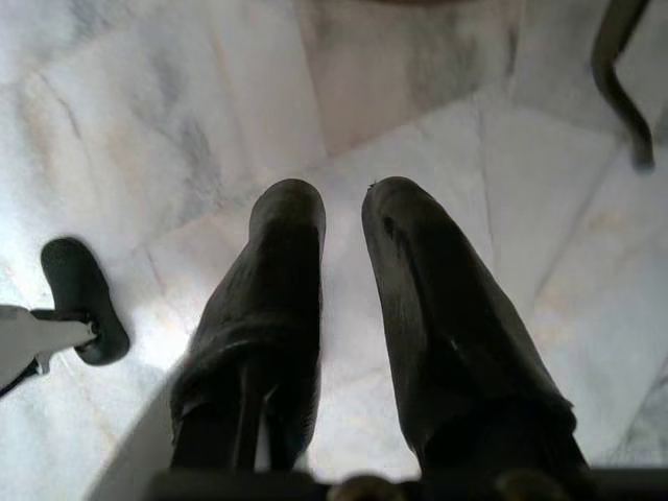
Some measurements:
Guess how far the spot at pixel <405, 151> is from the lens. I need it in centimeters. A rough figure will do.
~61 cm
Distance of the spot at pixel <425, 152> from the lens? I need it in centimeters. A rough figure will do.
~61 cm
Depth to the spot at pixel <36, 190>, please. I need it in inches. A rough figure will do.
~23 in
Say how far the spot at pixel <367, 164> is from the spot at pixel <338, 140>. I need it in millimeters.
~55 mm
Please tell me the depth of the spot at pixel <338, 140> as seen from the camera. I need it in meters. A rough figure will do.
~0.60 m
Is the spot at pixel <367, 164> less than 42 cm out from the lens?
nope
